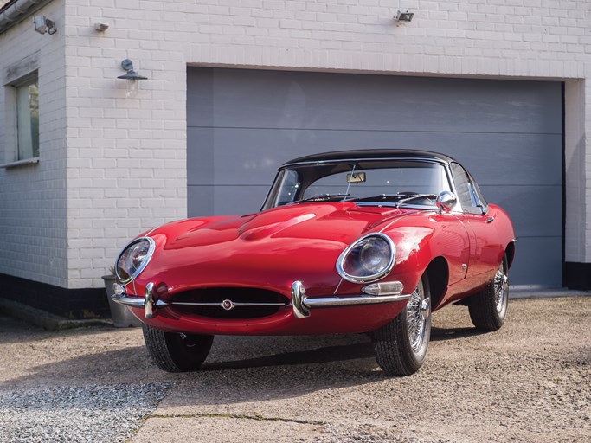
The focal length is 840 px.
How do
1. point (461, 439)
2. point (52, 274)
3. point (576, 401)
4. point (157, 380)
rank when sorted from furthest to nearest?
point (52, 274), point (157, 380), point (576, 401), point (461, 439)

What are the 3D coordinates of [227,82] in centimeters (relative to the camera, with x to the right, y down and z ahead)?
(-72, -146, 880)

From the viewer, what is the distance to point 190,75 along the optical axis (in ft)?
28.4

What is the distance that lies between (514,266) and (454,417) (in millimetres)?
6012

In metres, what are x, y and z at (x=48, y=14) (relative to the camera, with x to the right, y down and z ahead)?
(-2.49, -2.10, 8.47)

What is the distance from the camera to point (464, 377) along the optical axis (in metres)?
4.85

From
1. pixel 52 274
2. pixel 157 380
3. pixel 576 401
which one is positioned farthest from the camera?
pixel 52 274

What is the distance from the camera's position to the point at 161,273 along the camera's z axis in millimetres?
4684

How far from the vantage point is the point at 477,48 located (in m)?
9.34

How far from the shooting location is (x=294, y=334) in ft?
14.9

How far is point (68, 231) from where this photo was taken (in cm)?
800

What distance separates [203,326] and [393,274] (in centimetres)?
107

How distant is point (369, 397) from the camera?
14.4 feet

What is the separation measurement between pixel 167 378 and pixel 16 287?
17.0 feet

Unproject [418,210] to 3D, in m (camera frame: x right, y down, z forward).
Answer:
(0.79, -0.07, 5.39)

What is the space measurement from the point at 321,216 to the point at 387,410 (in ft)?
4.61

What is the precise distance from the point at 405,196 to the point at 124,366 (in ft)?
7.23

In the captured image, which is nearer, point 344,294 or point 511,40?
point 344,294

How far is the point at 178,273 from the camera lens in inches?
182

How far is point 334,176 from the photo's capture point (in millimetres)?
6012

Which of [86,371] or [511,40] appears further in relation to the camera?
[511,40]

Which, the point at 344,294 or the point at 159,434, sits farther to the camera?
the point at 344,294

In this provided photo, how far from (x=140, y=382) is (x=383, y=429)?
5.95ft
